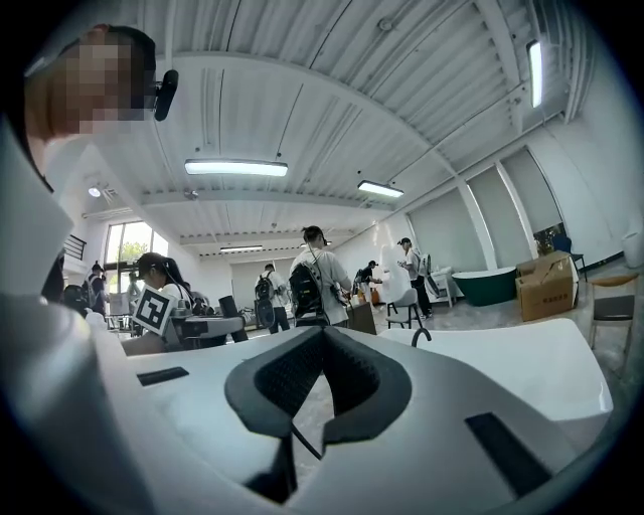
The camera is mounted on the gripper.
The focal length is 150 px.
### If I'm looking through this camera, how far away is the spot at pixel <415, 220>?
approximately 3.69m

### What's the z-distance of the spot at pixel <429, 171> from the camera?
approximately 2.59m

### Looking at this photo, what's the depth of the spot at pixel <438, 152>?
approximately 1.92m

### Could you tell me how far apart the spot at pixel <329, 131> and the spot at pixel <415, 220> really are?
approximately 3.29m

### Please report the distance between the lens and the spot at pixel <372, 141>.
approximately 1.81m

